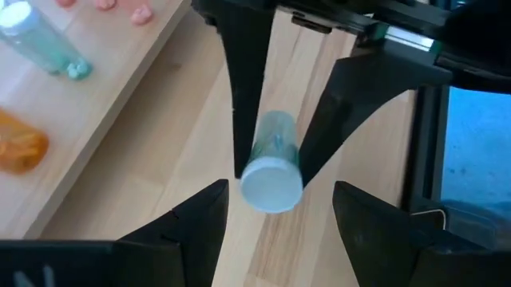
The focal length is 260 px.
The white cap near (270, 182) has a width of one inch.
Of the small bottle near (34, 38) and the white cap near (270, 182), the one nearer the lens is the white cap.
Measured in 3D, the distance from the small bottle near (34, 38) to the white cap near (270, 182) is eight inches.
